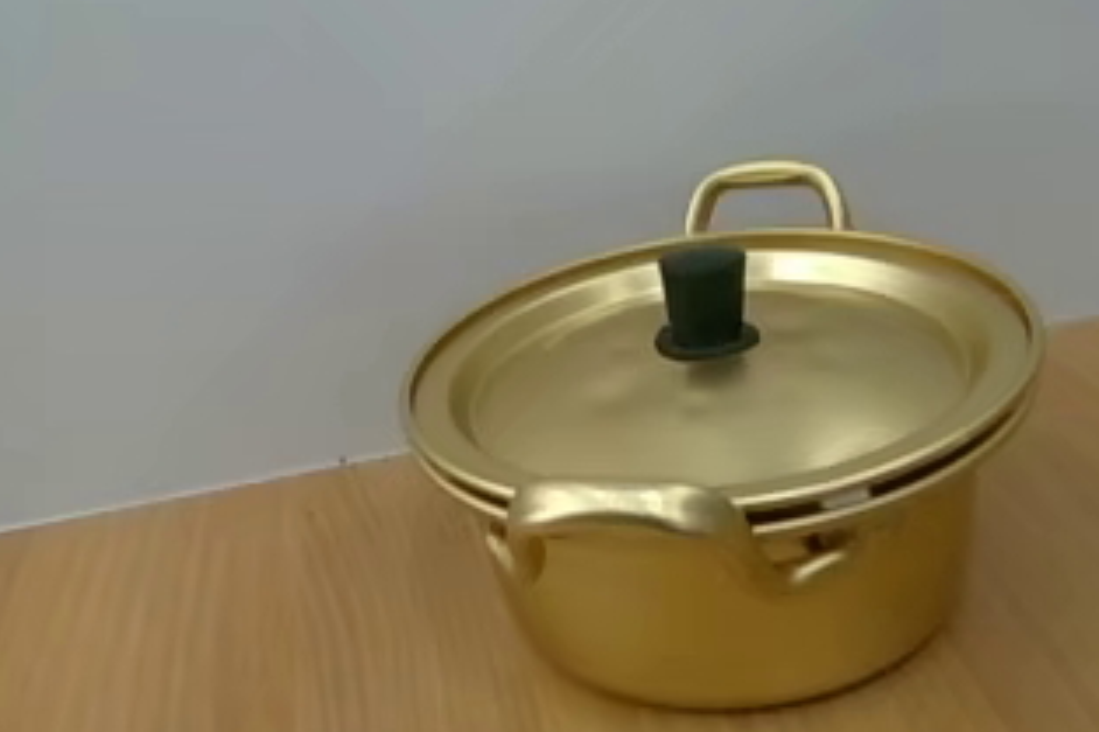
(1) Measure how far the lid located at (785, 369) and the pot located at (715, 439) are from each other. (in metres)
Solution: 0.038 m
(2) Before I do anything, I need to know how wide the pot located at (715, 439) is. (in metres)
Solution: 0.162 m
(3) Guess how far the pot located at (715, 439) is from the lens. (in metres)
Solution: 0.328 m
